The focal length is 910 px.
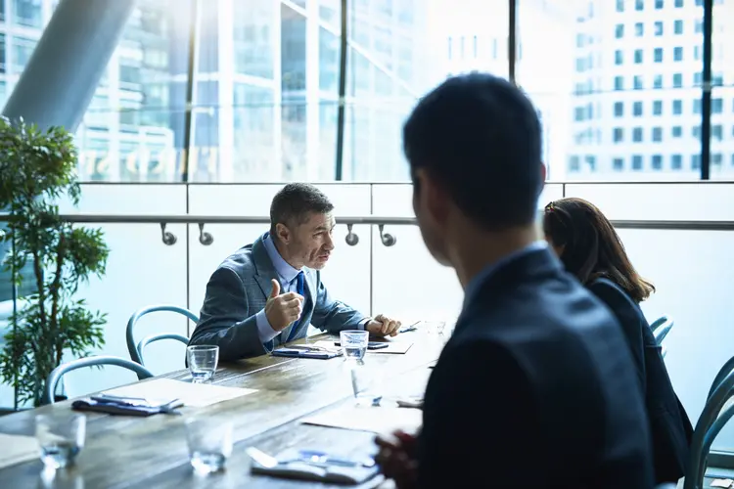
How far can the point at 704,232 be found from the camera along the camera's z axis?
14.7 feet

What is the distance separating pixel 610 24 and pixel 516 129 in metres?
5.94

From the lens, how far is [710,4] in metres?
6.12

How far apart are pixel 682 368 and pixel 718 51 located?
258 cm

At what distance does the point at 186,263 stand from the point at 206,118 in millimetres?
2360

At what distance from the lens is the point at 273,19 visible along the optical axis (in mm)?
7512

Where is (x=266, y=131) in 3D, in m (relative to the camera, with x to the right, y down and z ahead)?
(-0.82, -0.92, 7.46)

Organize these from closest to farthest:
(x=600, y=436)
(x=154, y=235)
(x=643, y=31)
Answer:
(x=600, y=436), (x=154, y=235), (x=643, y=31)

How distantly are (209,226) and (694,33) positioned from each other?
3.50 m

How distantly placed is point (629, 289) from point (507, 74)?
4.31m

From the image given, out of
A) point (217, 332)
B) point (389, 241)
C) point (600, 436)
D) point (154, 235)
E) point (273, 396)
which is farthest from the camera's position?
point (154, 235)

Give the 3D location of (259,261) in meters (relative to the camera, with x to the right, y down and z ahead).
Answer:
(-0.36, 0.06, 3.09)

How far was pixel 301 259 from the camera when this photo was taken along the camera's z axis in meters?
3.18

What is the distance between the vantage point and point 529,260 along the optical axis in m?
1.07

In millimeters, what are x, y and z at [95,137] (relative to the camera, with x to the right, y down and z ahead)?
(-2285, -902, 7695)

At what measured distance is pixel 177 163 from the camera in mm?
7547

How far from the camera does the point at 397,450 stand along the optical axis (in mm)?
1201

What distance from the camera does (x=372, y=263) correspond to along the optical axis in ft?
16.2

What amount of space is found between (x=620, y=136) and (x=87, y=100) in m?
3.81

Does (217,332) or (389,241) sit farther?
(389,241)

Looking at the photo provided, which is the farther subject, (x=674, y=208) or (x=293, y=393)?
(x=674, y=208)

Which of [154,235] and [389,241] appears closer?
[389,241]

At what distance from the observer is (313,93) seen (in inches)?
283
